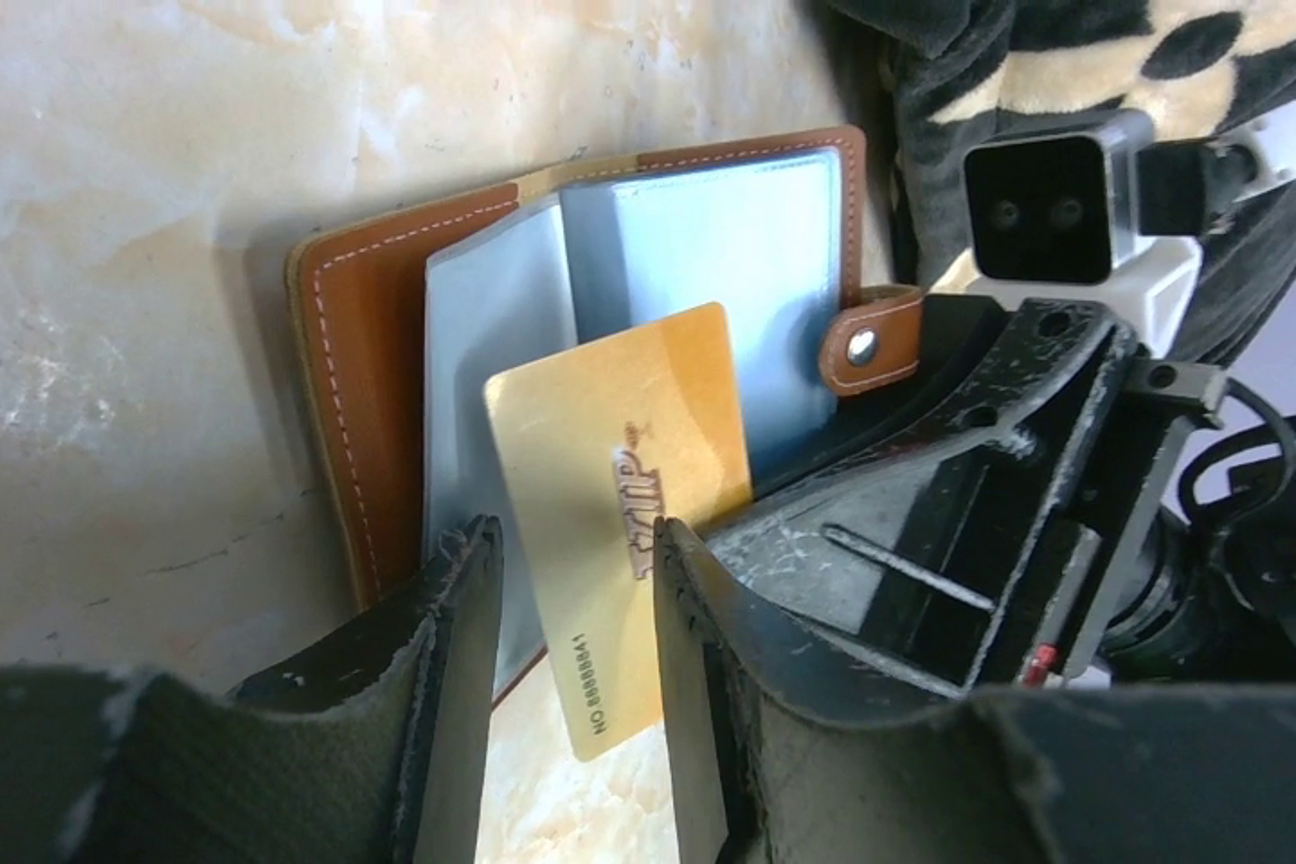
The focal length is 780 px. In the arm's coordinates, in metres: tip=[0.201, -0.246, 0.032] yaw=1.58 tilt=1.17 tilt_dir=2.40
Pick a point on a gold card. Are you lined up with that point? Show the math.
Gold card: at (616, 414)
Spot straight below the gripper: (574, 533)
Gap right in the picture ≈ 0.003 m
Gap up in the picture ≈ 0.023 m
Picture right, in the arm's axes = (cos(yaw), sin(yaw)) = (cos(1.58), sin(1.58)) = (-0.009, 1.000)
Picture up, in the arm's axes = (-sin(yaw), cos(yaw)) = (-1.000, -0.009)
Move = gap right × picture right + gap up × picture up = 0.003 × (-0.009, 1.000) + 0.023 × (-1.000, -0.009) = (-0.023, 0.003) m
Goal = tip + move = (0.201, -0.246) + (-0.023, 0.003) = (0.178, -0.243) m
Length of the move = √((-0.023)² + 0.003²) = 0.023 m
Lined up (within 0.02 m)? 0.023 ≥ 0.02, so no
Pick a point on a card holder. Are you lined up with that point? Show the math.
Card holder: at (351, 269)
Spot straight below the gripper: (574, 533)
Gap right in the picture ≈ -0.042 m
Gap up in the picture ≈ 0.047 m
Picture right, in the arm's axes = (cos(yaw), sin(yaw)) = (cos(1.58), sin(1.58)) = (-0.009, 1.000)
Picture up, in the arm's axes = (-sin(yaw), cos(yaw)) = (-1.000, -0.009)
Move = gap right × picture right + gap up × picture up = -0.042 × (-0.009, 1.000) + 0.047 × (-1.000, -0.009) = (-0.047, -0.042) m
Goal = tip + move = (0.201, -0.246) + (-0.047, -0.042) = (0.154, -0.288) m
Length of the move = √((-0.047)² + (-0.042)²) = 0.063 m
Lined up (within 0.02 m)? 0.063 ≥ 0.02, so no
